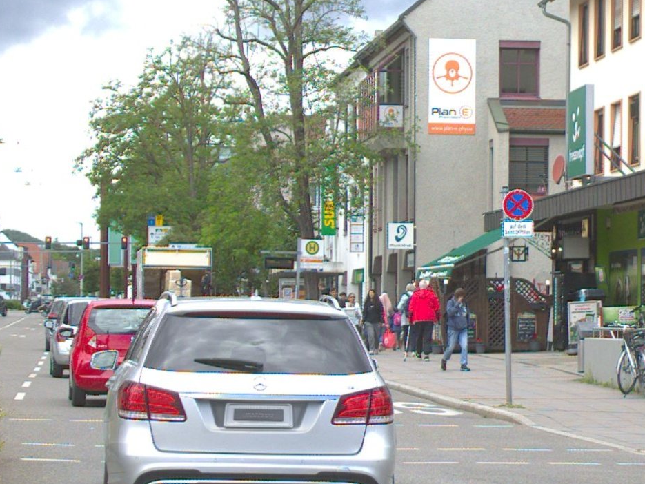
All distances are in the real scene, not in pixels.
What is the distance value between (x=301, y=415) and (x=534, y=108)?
202ft

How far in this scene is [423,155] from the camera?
79.0 metres

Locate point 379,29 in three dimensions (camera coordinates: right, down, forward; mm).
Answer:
(1768, -6597, 74125)

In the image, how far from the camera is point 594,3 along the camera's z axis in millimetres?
64140

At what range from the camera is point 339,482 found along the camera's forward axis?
540 inches

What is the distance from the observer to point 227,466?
13552mm

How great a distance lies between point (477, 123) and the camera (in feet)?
247

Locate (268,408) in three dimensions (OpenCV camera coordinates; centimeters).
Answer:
(-32, 96, 1373)

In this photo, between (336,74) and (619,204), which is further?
(336,74)

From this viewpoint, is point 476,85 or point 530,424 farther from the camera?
point 476,85

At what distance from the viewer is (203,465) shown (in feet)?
44.6

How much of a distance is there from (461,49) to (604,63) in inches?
504

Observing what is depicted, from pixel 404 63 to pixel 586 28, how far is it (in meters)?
6.55

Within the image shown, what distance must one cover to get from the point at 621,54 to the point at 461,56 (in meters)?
15.2

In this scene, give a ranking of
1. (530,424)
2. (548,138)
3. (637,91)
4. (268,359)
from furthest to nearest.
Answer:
(548,138) > (637,91) > (530,424) > (268,359)

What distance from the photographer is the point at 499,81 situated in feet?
247

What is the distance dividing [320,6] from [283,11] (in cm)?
233

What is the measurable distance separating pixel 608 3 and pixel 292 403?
4944 cm

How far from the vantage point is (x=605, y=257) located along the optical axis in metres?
62.8

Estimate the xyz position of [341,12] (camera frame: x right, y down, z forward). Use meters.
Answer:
(0.64, -7.38, 76.63)

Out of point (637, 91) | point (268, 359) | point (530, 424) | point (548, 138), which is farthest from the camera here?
point (548, 138)

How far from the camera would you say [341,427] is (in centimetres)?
1376
